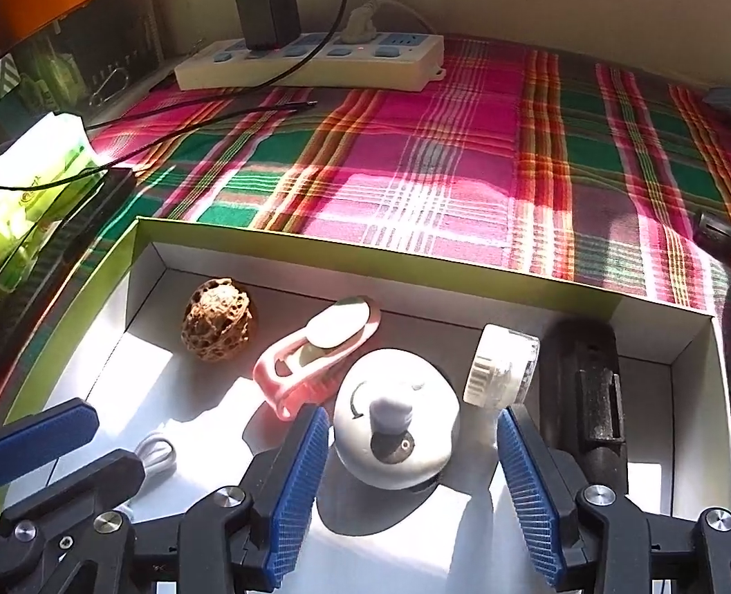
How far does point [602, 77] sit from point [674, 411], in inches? Straight line: 12.5 in.
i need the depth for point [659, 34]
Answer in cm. Around 27.5 cm.
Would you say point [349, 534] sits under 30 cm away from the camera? yep
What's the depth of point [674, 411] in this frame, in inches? Close to 4.8 in.
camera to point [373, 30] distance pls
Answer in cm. Maybe 31.2 cm.
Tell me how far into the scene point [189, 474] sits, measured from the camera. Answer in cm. About 13.6 cm from the camera.
